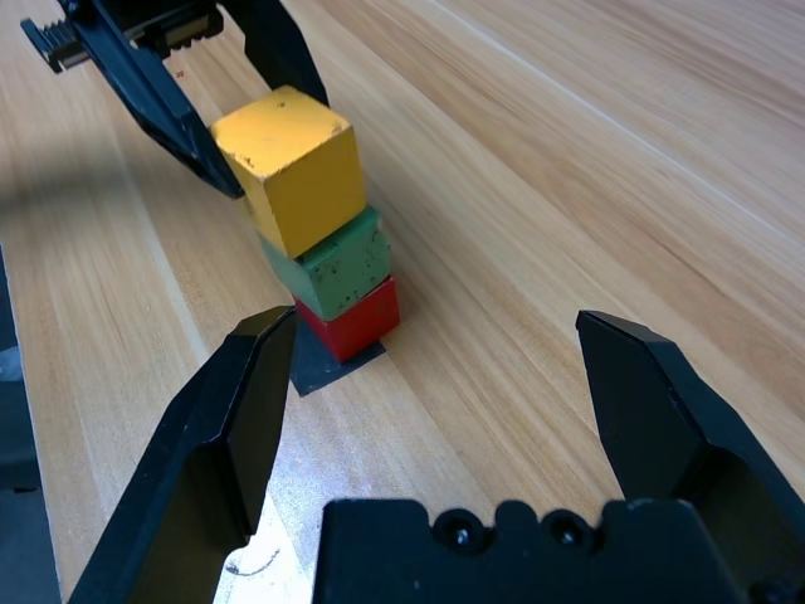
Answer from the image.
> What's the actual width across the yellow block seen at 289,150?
Approx. 43 millimetres
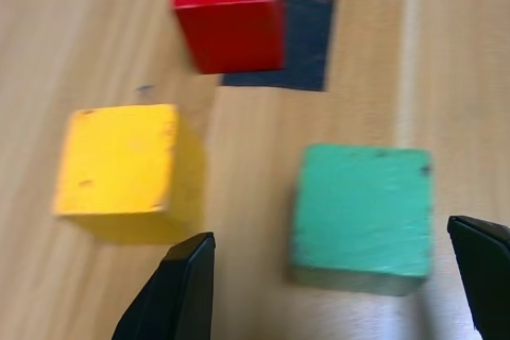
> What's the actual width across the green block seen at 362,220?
Approx. 40 millimetres
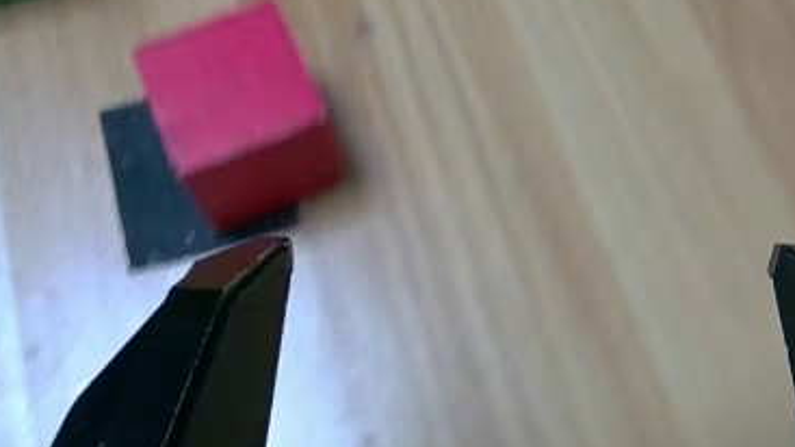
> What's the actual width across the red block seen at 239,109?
Approx. 39 millimetres
